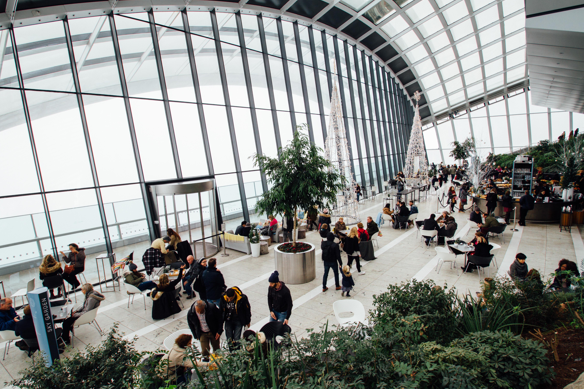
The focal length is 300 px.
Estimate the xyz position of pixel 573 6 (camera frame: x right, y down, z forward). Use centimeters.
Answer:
(662, -443, 721)

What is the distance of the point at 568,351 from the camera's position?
11.1ft

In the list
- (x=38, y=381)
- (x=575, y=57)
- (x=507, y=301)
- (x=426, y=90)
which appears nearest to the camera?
(x=38, y=381)

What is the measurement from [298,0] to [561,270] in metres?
16.2

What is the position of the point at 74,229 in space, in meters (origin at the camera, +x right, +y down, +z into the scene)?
(-6.29, 1.01, 8.60)

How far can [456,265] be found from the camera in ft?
28.2

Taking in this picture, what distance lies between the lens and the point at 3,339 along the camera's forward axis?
222 inches

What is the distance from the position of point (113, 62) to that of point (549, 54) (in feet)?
48.3

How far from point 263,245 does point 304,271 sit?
3172mm

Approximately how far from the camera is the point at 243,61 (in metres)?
13.3

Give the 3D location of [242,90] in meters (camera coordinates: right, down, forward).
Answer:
(-2.17, -4.55, 13.19)

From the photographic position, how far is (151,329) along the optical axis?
613cm

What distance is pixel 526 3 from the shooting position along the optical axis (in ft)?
25.7

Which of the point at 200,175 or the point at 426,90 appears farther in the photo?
the point at 426,90

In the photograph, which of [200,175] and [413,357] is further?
[200,175]

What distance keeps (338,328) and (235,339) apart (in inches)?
82.0

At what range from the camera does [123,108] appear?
9.76 metres

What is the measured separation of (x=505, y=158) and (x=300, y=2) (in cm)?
2334

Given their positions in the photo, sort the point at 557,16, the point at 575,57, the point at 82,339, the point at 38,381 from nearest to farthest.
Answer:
the point at 38,381, the point at 82,339, the point at 557,16, the point at 575,57

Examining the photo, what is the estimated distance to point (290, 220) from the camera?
8975 millimetres

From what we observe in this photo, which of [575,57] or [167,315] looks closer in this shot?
[167,315]

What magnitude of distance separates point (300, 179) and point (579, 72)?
12.5 m

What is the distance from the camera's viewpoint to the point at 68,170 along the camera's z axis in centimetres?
851
